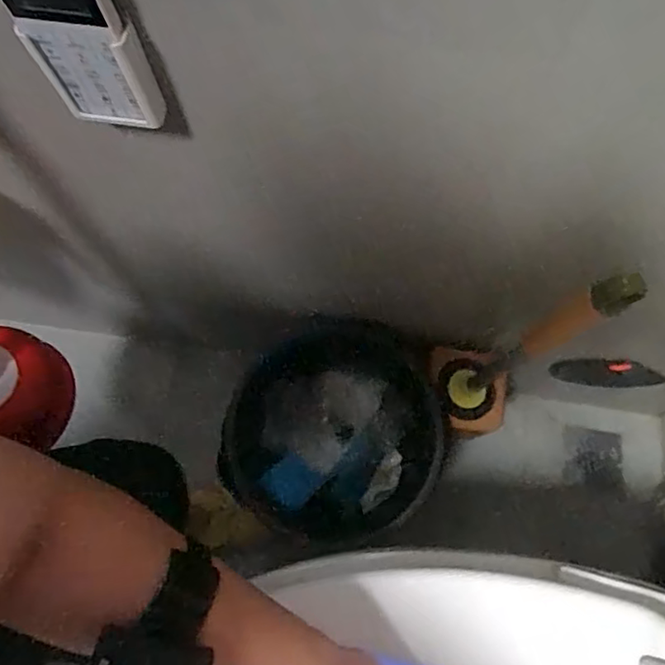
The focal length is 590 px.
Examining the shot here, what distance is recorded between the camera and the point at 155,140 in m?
0.449

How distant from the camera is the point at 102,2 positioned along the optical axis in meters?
0.278

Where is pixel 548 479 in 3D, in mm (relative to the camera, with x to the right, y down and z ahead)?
(348, 235, 983)

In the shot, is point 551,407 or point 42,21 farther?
point 551,407

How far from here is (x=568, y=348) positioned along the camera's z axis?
74.8 centimetres

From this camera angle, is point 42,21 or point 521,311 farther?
point 521,311

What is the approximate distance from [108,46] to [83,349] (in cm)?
83.5

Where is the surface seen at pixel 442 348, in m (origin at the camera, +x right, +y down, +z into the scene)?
(0.140, 0.019, 0.764)

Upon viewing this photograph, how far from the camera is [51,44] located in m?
0.309

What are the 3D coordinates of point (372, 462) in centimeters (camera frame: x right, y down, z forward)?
(5.5, 17.6, 83.0)

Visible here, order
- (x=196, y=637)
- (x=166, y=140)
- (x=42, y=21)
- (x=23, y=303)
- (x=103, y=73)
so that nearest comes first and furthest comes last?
(x=42, y=21)
(x=103, y=73)
(x=196, y=637)
(x=166, y=140)
(x=23, y=303)

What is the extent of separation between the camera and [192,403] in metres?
1.078

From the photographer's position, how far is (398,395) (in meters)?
0.812

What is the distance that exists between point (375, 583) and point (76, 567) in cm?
26.6

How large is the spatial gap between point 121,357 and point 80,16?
2.733 ft

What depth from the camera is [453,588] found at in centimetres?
53.7

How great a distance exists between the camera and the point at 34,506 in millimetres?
385

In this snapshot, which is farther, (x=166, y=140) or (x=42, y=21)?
(x=166, y=140)

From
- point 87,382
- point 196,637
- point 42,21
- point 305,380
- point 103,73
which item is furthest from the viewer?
point 87,382

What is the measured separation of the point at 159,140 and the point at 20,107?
9.8cm

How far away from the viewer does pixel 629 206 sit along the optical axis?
22.71 inches

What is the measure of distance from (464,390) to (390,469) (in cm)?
16.7

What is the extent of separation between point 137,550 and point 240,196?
309 millimetres
